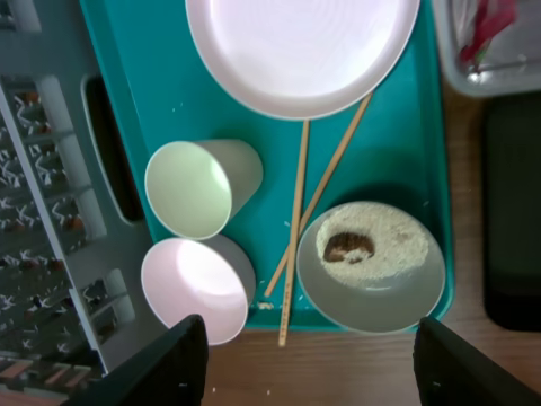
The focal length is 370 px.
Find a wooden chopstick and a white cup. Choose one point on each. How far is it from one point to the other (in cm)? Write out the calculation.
Wooden chopstick: at (346, 140), depth ≈ 31.1 cm
White cup: at (203, 175), depth ≈ 28.7 cm
Offset in the image plane ≈ 11.9 cm
Depth offset = 31.1 - 28.7 = 2.4 cm
Total distance = sqrt(offset in the image plane^2 + depth offset^2) = sqrt(11.9^2 + 2.4^2) = 12.1 cm
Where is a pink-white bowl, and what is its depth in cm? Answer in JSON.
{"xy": [197, 274], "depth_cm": 40.4}
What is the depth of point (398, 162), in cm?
30.8
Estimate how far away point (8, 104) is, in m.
0.29
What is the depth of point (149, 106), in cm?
35.9
